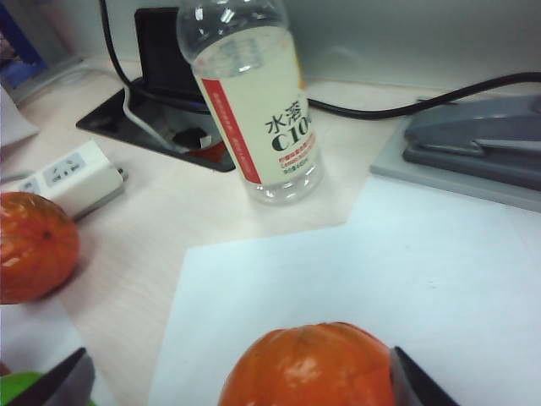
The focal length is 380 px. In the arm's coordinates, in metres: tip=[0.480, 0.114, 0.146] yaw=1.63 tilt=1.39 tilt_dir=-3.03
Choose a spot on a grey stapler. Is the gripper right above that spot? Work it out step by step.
Grey stapler: pixel (482, 139)
Where the gripper would land: (270, 397)
Offset right in the image ≈ 0.116 m
Offset up in the image ≈ 0.156 m
Image right, in the arm's axes = (cos(yaw), sin(yaw)) = (cos(1.63), sin(1.63)) = (-0.059, 0.998)
Image up, in the arm's axes = (-sin(yaw), cos(yaw)) = (-0.998, -0.059)
Move = offset right × image right + offset up × image up = 0.116 × (-0.059, 0.998) + 0.156 × (-0.998, -0.059) = (-0.163, 0.107) m
New position = tip + move = (0.480, 0.114) + (-0.163, 0.107) = (0.317, 0.221) m
Length of the move = √((-0.163)² + 0.107²) = 0.195 m
Lined up (within 0.02 m)? 0.195 ≥ 0.02, so no
